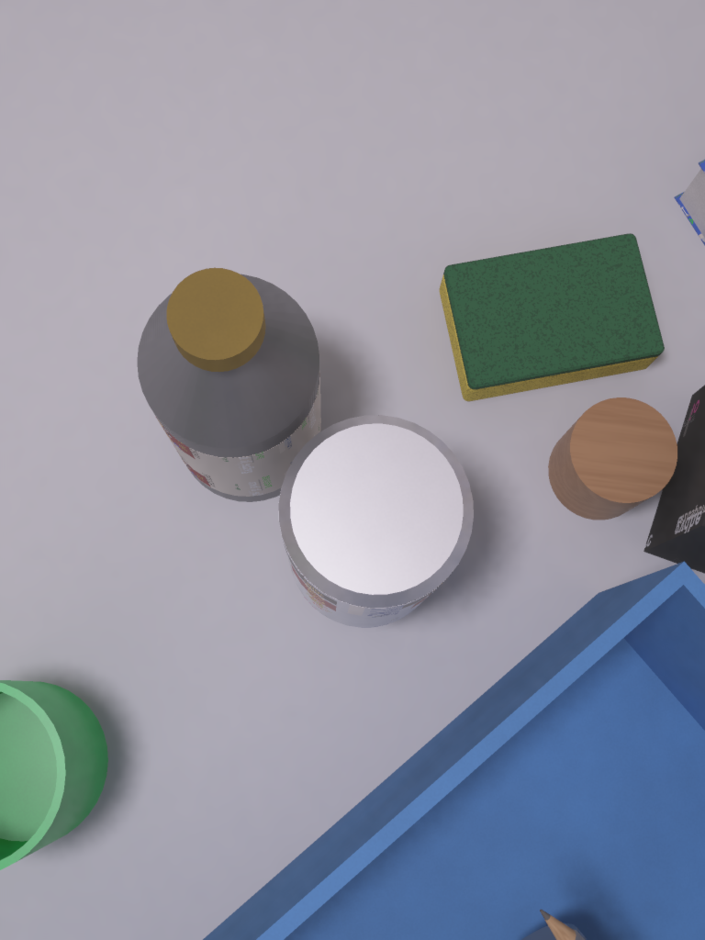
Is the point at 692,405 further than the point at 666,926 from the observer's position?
Yes

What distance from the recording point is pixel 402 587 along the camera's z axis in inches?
14.47

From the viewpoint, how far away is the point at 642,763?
47.4 cm

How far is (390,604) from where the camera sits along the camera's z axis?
0.370 metres

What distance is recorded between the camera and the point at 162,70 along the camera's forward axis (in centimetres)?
53.6

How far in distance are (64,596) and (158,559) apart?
0.043 metres

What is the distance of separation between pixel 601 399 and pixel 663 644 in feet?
0.400

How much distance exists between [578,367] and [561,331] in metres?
0.018

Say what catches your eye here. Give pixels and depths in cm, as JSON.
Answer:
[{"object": "sponge", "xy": [550, 317], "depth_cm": 48.7}, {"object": "cylinder", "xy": [612, 459], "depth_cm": 45.6}]

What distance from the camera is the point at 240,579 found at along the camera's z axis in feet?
1.603

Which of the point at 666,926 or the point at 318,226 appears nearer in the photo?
the point at 666,926

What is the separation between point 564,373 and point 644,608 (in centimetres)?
14.6

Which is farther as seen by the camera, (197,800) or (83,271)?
(83,271)

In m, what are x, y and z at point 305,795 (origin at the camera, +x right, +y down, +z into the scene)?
(-0.020, 0.138, 0.471)

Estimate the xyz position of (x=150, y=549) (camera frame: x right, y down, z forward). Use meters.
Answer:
(-0.089, 0.035, 0.490)

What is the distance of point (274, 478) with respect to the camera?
1.496 feet

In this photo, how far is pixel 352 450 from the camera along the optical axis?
0.376m

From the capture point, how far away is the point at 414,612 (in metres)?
0.488
